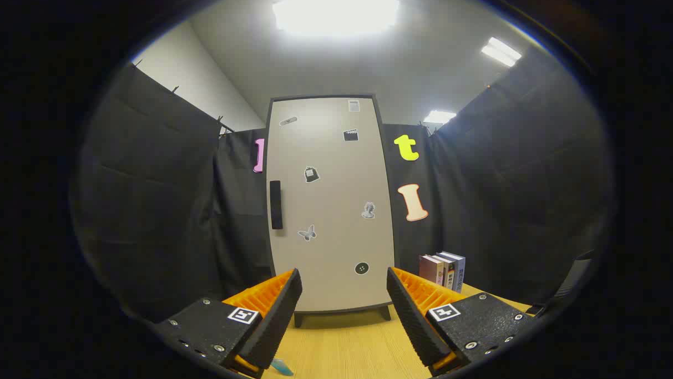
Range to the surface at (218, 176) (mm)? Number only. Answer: 1291
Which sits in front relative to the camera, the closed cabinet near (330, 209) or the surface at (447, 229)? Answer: closed cabinet near (330, 209)
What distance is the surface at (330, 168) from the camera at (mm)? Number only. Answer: 514
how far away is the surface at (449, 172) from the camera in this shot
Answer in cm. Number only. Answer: 100.5
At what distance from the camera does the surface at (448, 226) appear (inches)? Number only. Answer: 39.0
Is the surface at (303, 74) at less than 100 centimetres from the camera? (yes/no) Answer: No
